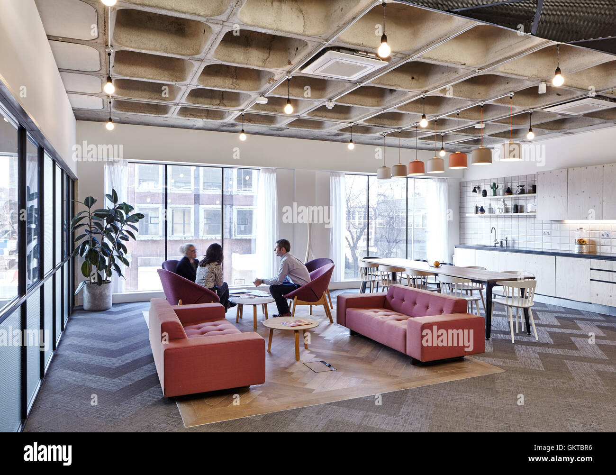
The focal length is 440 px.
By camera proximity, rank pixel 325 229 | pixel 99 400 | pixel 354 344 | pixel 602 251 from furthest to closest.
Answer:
pixel 325 229
pixel 602 251
pixel 354 344
pixel 99 400

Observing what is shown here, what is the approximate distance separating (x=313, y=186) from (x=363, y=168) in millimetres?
1302

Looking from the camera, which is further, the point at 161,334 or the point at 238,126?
the point at 238,126

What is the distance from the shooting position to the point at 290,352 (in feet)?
17.0

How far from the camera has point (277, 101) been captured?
699cm

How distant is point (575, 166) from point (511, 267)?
222 centimetres

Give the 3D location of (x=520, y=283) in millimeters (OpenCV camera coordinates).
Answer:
(2719, 585, 5676)

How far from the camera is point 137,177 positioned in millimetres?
8320

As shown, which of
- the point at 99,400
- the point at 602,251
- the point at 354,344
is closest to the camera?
the point at 99,400

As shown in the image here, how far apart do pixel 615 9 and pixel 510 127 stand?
5.57 metres

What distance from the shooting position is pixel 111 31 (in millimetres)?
4031

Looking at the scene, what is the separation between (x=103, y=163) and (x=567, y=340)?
7711 mm

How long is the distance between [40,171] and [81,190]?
405 cm

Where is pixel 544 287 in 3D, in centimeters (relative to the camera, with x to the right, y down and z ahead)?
(436, 92, 818)

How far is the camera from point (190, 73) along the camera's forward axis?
205 inches

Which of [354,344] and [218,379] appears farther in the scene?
[354,344]

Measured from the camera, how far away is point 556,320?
691 centimetres

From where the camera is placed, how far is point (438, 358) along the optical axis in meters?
4.65

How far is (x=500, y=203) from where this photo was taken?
9.88 m

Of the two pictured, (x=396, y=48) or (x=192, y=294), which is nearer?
(x=396, y=48)

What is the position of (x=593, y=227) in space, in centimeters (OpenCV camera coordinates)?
(512, -18, 798)

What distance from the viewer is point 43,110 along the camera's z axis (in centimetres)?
377

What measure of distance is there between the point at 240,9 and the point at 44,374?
384 centimetres
